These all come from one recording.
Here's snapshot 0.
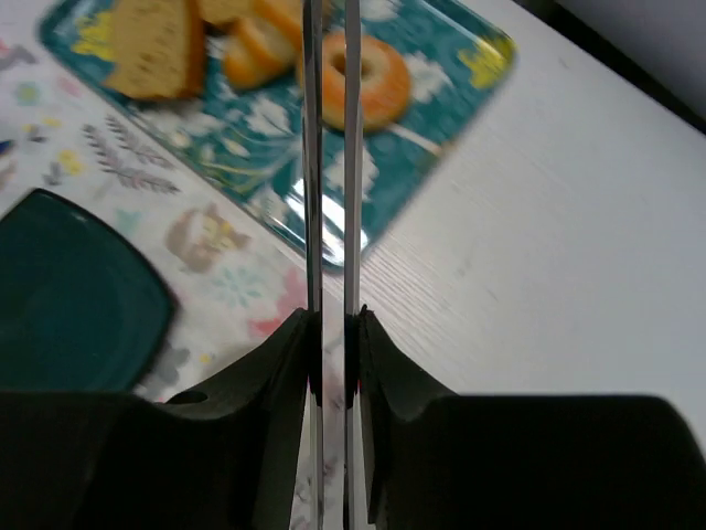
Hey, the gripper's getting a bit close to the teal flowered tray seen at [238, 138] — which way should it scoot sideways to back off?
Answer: right
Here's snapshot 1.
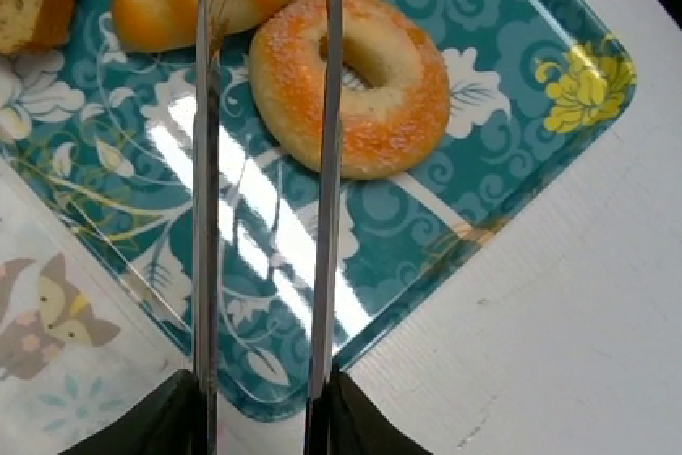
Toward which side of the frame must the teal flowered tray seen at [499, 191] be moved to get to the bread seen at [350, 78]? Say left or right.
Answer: left
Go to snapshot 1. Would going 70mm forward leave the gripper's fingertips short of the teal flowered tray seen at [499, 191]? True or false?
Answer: true
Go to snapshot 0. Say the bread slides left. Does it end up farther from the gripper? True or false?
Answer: true
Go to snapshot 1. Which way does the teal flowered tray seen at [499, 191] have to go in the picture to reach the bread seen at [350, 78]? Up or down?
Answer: up
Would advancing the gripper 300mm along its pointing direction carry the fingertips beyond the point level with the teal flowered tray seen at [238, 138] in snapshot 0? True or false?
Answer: true
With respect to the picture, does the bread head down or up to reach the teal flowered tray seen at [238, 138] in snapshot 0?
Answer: down
